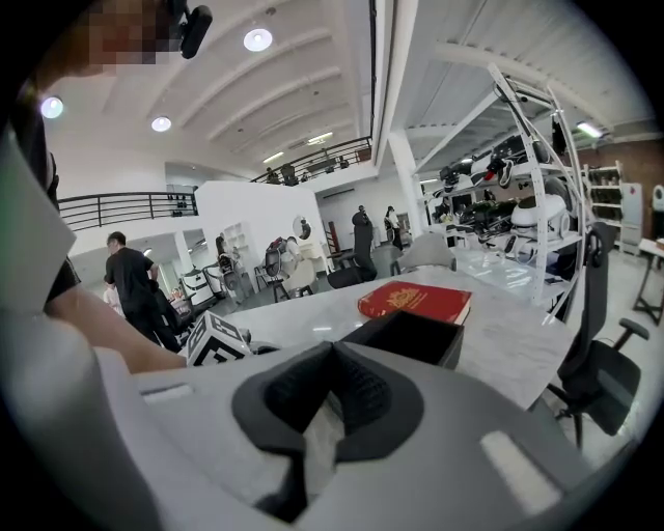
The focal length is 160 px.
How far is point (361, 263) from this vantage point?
180.4 centimetres

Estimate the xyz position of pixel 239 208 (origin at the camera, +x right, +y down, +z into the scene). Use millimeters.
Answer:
(-2500, -1484, 3727)

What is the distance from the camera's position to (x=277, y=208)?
3590mm

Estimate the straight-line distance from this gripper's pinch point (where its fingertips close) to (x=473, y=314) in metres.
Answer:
0.428

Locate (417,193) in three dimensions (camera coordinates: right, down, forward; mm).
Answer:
(1348, -1116, 2170)

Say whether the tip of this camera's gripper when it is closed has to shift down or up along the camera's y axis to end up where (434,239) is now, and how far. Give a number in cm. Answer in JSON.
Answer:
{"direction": "up", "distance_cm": 26.7}

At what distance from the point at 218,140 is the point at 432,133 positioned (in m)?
7.408

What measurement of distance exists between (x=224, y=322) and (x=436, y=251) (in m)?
1.400

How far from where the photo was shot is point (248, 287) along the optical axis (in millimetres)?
3885

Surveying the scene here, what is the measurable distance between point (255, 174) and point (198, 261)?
16.245ft

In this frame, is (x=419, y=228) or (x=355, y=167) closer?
(x=419, y=228)

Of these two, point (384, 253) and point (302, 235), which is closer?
point (302, 235)

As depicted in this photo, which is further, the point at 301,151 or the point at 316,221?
the point at 301,151

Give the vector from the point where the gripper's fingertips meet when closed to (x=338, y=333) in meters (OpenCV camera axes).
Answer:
(0.025, 0.141, 0.309)

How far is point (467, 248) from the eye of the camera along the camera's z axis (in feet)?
6.706

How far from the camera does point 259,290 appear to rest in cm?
397.2

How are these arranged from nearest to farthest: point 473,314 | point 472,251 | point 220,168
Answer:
point 473,314 < point 472,251 < point 220,168

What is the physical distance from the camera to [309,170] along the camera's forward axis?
4758 mm

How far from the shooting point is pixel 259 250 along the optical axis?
3.959 metres

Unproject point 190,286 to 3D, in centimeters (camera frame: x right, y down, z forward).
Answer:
(-375.0, 60.2, 328.7)

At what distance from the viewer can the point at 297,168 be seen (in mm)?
5029

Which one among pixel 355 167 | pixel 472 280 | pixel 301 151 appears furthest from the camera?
pixel 301 151

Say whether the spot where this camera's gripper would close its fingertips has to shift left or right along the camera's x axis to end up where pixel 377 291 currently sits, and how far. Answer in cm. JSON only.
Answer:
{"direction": "right", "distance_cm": 15.3}

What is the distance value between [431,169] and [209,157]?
7.444 m

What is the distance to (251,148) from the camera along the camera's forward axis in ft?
19.035

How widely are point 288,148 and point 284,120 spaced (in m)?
1.643

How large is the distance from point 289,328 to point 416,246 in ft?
4.132
